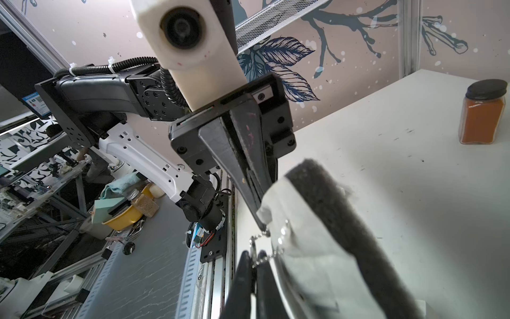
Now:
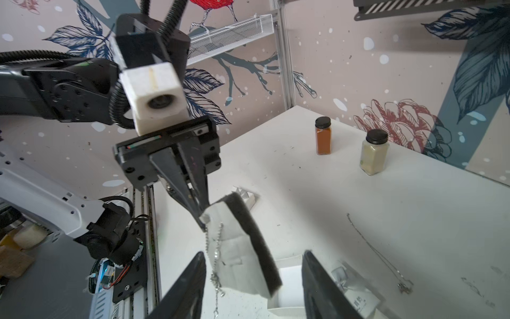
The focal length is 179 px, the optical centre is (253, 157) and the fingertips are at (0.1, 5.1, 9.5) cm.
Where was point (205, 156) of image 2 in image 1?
[273, 132]
